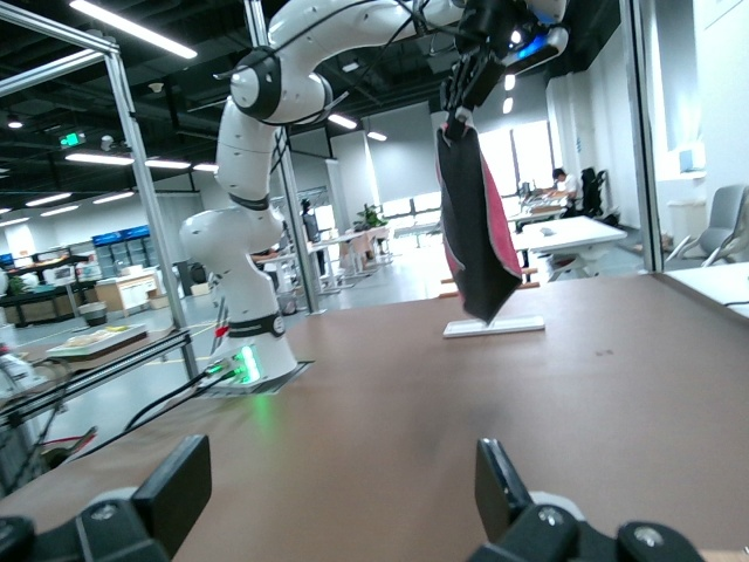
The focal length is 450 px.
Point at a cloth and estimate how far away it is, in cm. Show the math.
Position in the image: (482, 256)
Endpoints: (448, 139), (497, 311)
Apparent span = sqrt((497 - 448)**2 + (311 - 139)**2) = 179 px
Real span ~ 27.2 cm
Depth = focal length * real span / apparent span = 450 * 27.2 / 179 = 68.4 cm
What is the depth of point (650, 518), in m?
0.422
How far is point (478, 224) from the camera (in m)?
0.672
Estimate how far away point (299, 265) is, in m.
1.684
